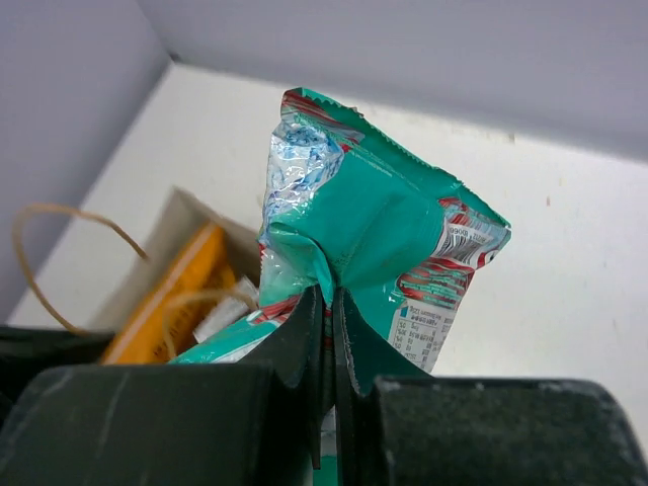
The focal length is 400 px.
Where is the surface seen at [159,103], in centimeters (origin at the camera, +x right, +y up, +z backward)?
(-32.7, 27.6, -74.9)

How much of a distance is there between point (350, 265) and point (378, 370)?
0.068 m

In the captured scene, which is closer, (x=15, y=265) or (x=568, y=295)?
(x=568, y=295)

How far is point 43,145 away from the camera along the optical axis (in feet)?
2.029

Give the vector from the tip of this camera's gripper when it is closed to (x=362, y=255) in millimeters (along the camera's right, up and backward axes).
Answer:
(12, 16, 7)

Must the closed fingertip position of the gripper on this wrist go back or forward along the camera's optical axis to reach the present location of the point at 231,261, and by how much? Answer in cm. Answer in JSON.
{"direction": "forward", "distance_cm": 27.1}

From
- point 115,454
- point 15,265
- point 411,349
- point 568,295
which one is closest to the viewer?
point 115,454

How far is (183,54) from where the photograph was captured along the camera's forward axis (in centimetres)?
79.1

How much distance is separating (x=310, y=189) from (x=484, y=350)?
0.468 m

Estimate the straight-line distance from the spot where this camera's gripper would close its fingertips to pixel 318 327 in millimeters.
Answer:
46

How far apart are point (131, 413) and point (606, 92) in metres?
0.699

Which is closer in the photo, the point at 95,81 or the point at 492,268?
the point at 492,268

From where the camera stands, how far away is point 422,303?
164 mm

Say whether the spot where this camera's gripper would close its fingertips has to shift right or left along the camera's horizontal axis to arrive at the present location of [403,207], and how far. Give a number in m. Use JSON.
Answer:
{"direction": "right", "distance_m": 0.027}

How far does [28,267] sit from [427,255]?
2.331 feet

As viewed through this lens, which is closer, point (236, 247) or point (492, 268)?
point (236, 247)

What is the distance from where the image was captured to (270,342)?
9.2 cm

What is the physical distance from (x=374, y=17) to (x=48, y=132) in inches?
21.06

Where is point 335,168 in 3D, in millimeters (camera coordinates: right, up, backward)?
(1, 27, -133)

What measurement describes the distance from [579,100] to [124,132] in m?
0.786

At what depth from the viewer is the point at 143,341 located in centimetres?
33.0

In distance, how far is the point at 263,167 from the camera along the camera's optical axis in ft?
2.195

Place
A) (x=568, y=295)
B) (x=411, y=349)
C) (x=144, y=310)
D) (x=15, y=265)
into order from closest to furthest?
1. (x=411, y=349)
2. (x=144, y=310)
3. (x=568, y=295)
4. (x=15, y=265)

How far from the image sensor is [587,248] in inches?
22.17

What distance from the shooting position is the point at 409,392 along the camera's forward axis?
3.3 centimetres

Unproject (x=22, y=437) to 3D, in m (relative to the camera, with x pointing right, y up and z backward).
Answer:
(-0.024, -0.015, -0.030)

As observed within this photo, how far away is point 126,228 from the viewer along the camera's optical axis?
65.2 centimetres
